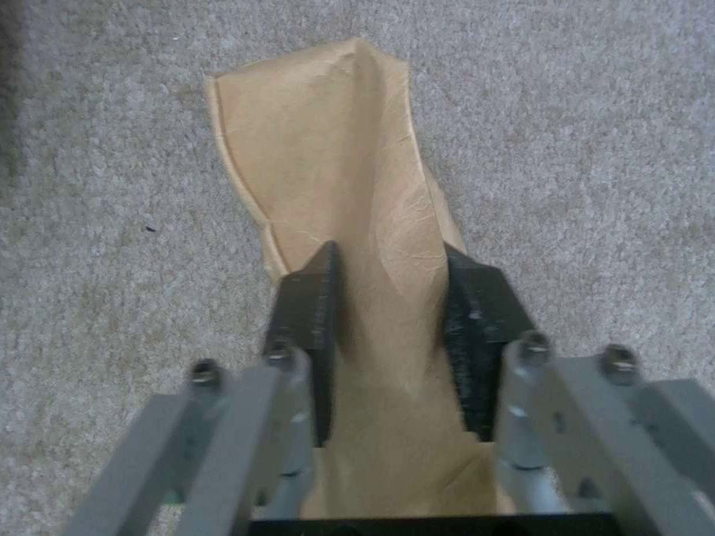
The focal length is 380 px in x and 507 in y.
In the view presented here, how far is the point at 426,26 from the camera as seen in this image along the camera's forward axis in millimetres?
157

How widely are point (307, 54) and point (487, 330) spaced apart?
93 mm

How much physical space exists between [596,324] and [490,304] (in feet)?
0.327

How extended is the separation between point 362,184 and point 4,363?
13.8 centimetres

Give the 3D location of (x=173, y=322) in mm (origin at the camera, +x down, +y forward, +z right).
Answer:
(16, 143, -70)

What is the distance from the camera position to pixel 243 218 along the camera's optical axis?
0.146m

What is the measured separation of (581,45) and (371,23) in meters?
0.095

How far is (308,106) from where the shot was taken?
13.3 centimetres

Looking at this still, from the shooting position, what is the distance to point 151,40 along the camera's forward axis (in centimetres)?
14.3

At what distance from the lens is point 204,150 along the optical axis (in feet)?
0.476

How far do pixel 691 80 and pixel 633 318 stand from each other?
0.088 metres

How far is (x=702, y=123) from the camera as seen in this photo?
175 millimetres

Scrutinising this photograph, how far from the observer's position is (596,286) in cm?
16.7

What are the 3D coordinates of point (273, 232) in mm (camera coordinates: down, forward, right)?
(-10, 136, -30)

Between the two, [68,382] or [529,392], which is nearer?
[529,392]

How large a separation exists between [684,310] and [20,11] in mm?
289

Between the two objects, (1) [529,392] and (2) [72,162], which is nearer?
(1) [529,392]

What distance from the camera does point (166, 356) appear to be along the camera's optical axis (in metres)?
0.142

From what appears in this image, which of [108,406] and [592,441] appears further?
[108,406]

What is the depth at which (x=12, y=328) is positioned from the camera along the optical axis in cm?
13.5

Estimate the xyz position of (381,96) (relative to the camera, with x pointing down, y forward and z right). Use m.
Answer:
(-0.044, 0.128, 0.008)
